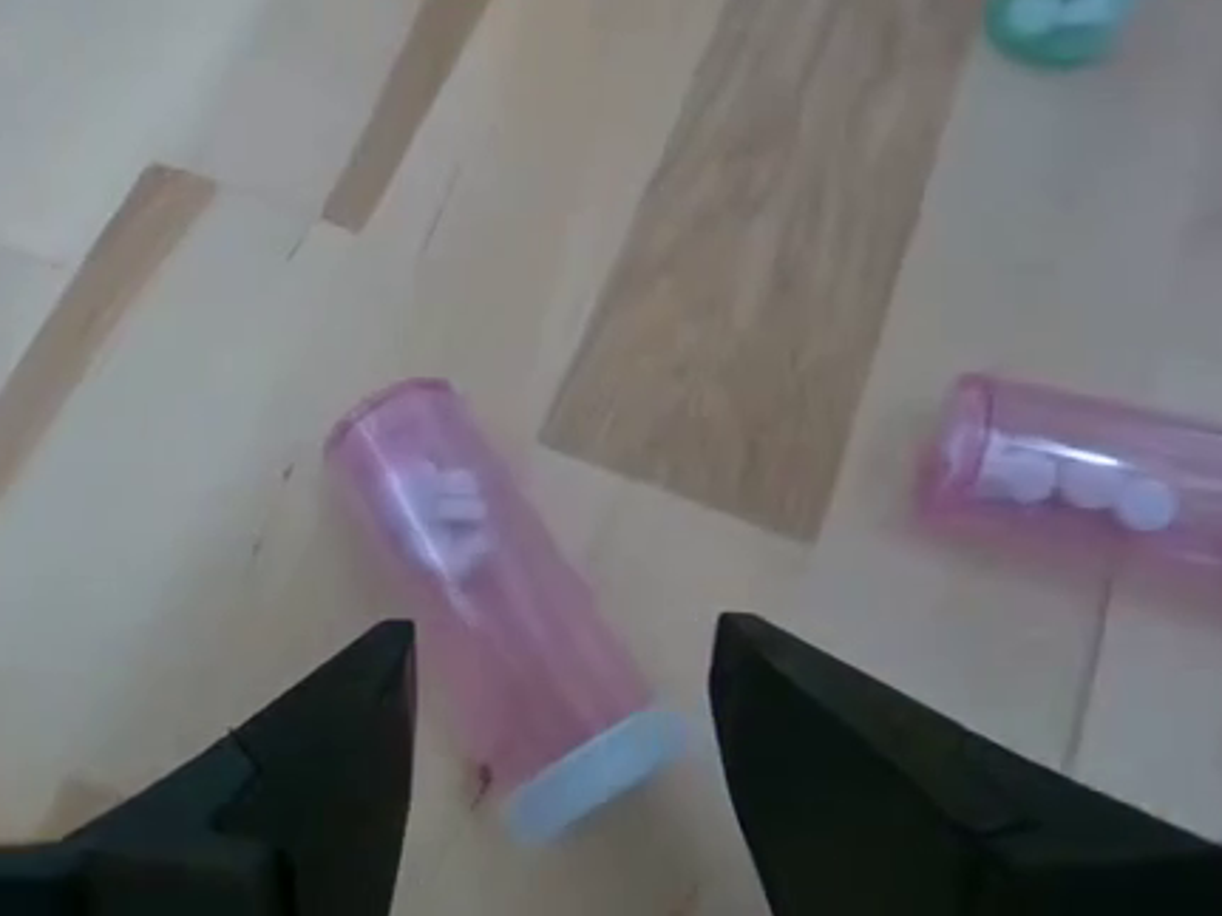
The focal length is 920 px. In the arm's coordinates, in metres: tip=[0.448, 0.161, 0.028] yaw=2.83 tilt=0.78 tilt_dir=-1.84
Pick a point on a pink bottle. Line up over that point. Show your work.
Pink bottle: at (491, 608)
Going straight down, the gripper lands at: (565, 697)
Gap right in the image ≈ -0.009 m
Gap up in the image ≈ 0.013 m
Image right, in the arm's axes = (cos(yaw), sin(yaw)) = (cos(2.83), sin(2.83)) = (-0.952, 0.307)
Image up, in the arm's axes = (-sin(yaw), cos(yaw)) = (-0.307, -0.952)
Move = gap right × image right + gap up × image up = -0.009 × (-0.952, 0.307) + 0.013 × (-0.307, -0.952) = (0.005, -0.015) m
Target = tip + move = (0.448, 0.161) + (0.005, -0.015) = (0.453, 0.146) m
Distance to move = √(0.005² + (-0.015)²) = 0.016 m
Lined up before moving (within 0.02 m)? 0.016 < 0.02, so yes
